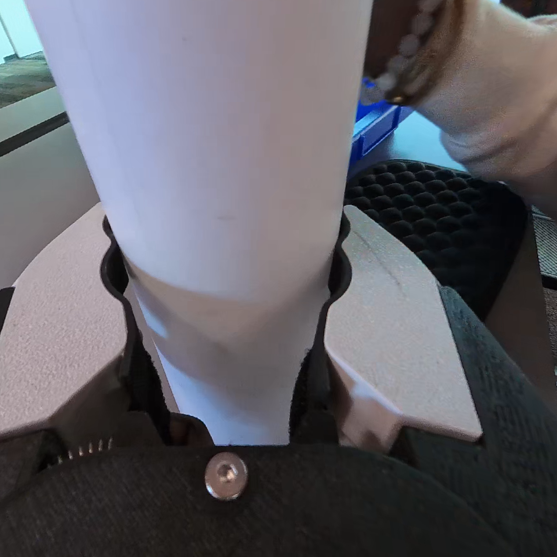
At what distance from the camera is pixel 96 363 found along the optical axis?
0.221 feet

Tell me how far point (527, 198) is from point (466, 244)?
0.050 m

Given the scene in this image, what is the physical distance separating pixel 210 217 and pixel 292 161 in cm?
2.1

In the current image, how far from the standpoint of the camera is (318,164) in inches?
2.95

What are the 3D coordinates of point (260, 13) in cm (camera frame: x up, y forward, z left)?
(4.1, 4.9, 0.3)

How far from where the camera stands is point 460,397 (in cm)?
7.2

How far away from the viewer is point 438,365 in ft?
0.251

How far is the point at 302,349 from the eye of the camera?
4.79 inches

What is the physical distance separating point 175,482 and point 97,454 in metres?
0.012

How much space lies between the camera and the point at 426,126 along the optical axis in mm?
401

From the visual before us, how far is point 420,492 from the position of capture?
0.181 ft

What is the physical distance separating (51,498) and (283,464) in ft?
0.104

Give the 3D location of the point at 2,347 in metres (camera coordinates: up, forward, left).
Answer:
(-0.014, 0.068, 0.057)

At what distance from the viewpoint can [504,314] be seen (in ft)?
0.748

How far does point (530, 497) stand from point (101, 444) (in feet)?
0.232

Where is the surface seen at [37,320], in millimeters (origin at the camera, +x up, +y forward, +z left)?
(-9, 74, 54)

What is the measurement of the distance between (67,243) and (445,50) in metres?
0.186

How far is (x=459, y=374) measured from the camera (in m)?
0.075
